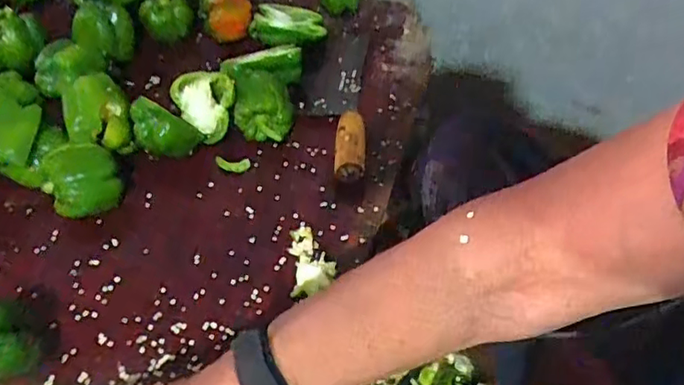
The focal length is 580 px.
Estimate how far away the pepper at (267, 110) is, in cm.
62.7
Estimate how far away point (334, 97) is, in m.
0.64
